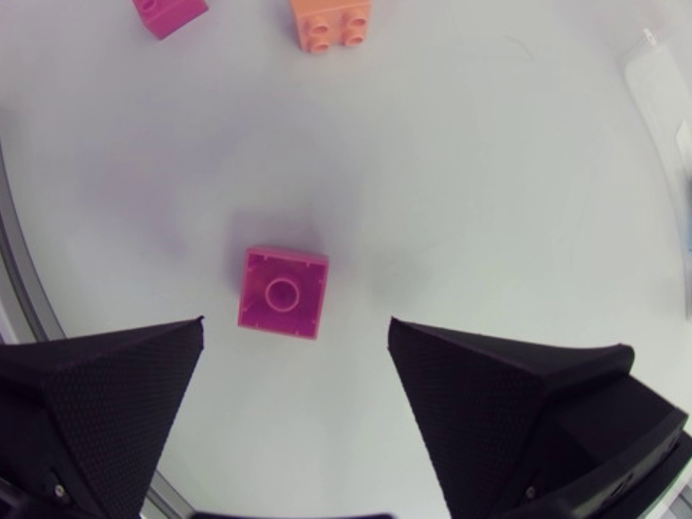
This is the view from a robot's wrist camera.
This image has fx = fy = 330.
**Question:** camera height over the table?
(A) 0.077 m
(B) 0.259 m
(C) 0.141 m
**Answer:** C

